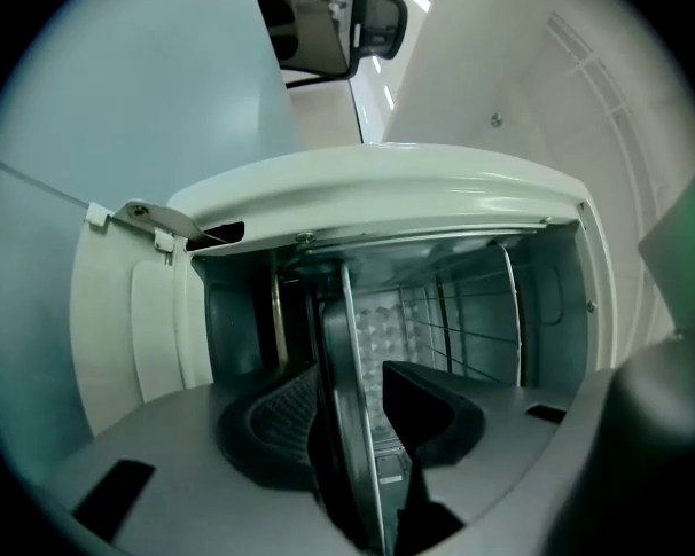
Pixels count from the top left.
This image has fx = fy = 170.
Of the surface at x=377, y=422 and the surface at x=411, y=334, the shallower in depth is the surface at x=377, y=422.
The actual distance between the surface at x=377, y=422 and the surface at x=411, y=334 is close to 156 mm.
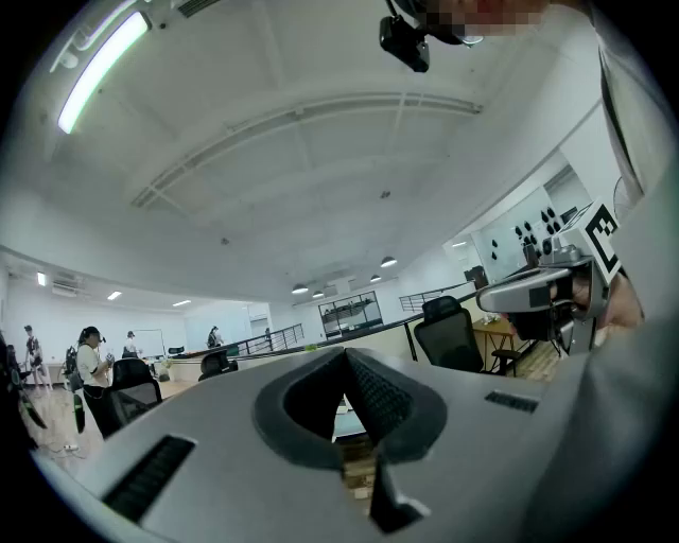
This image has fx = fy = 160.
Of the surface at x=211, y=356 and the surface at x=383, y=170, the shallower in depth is the surface at x=211, y=356.
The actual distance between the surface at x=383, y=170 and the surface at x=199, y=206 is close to 3604 mm.
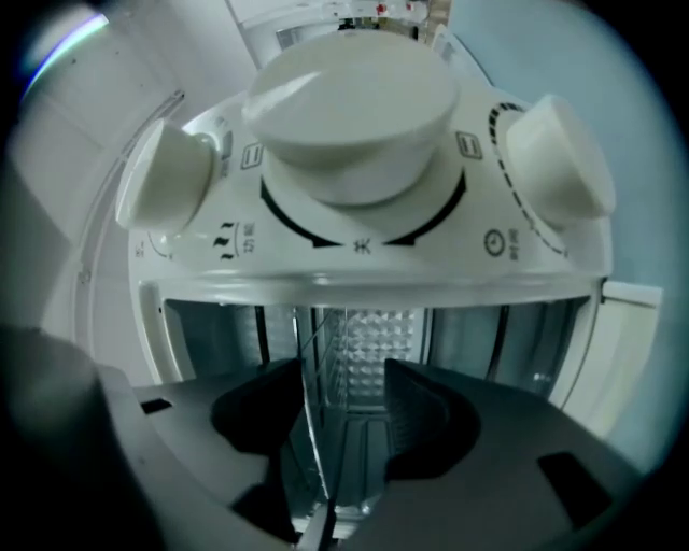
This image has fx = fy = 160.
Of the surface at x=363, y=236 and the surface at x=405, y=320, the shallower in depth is the surface at x=363, y=236.
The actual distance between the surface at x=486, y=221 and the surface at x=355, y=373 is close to 349 mm.
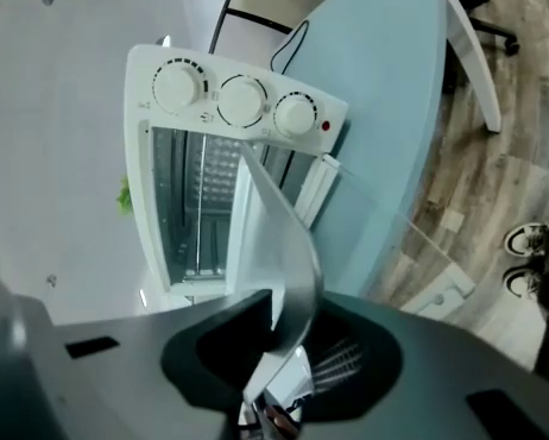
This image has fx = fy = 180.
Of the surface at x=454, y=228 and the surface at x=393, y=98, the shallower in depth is the surface at x=393, y=98.
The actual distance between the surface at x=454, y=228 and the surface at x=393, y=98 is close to 778 mm.
